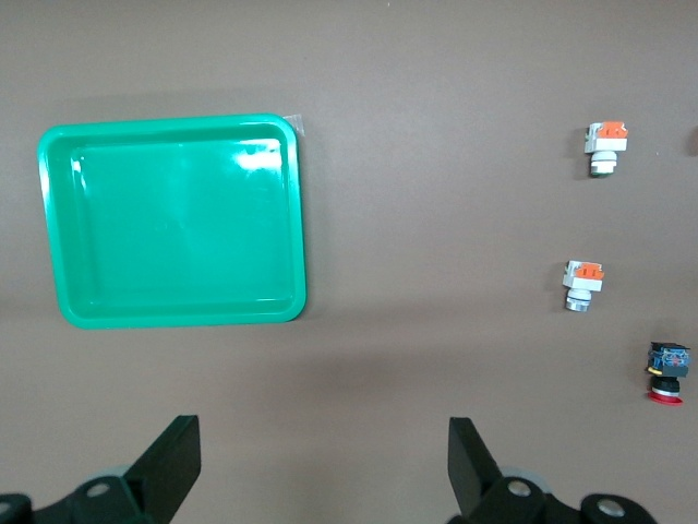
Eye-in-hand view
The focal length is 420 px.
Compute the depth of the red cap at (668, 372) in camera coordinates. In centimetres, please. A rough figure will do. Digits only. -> 54
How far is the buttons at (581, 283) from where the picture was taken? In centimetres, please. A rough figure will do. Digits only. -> 53
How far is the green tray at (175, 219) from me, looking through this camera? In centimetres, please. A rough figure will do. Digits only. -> 57
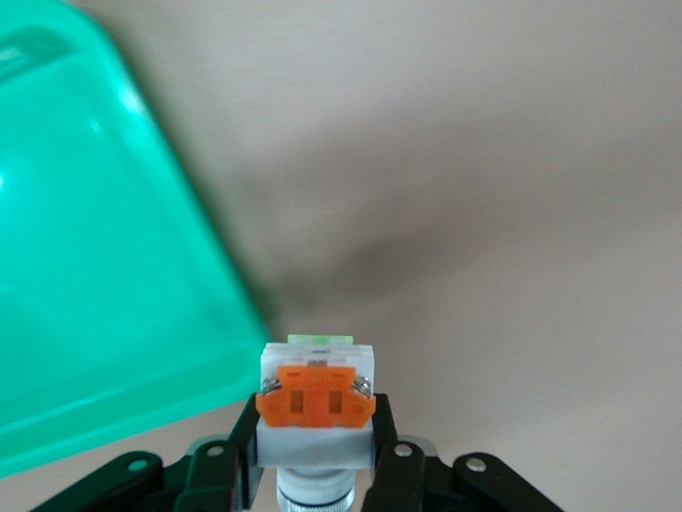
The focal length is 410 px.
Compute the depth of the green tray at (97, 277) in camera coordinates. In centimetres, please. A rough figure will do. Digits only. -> 29
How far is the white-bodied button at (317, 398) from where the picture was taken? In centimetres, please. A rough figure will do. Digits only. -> 13
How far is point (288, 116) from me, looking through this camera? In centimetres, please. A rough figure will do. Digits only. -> 25
